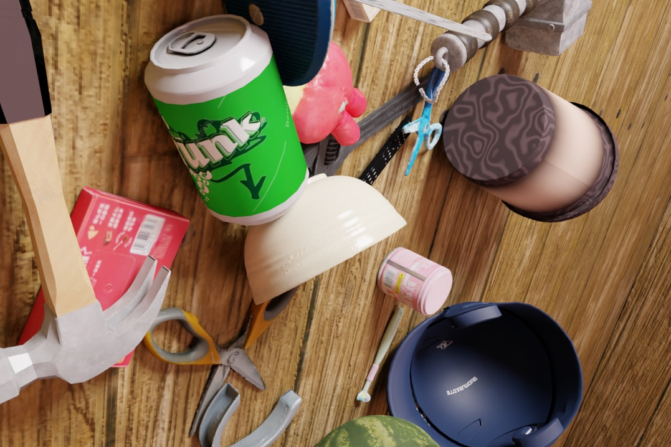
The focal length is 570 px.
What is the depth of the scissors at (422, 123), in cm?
65.3
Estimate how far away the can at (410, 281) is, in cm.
74.7
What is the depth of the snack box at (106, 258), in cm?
43.1
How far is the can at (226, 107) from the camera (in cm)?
41.9
